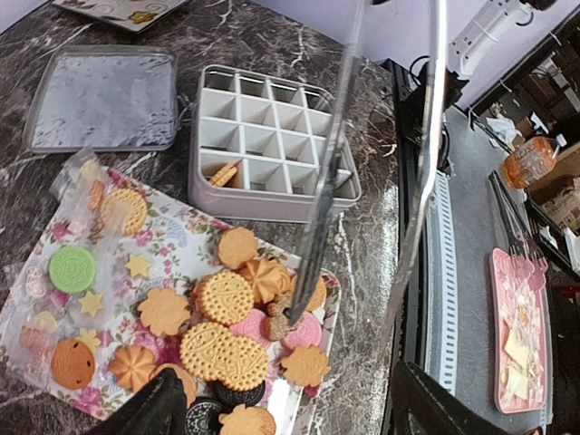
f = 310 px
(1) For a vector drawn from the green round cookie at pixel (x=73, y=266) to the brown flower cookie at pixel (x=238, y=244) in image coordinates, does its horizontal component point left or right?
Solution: Right
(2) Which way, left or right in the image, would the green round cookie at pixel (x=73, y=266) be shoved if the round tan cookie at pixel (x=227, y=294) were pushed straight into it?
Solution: Left
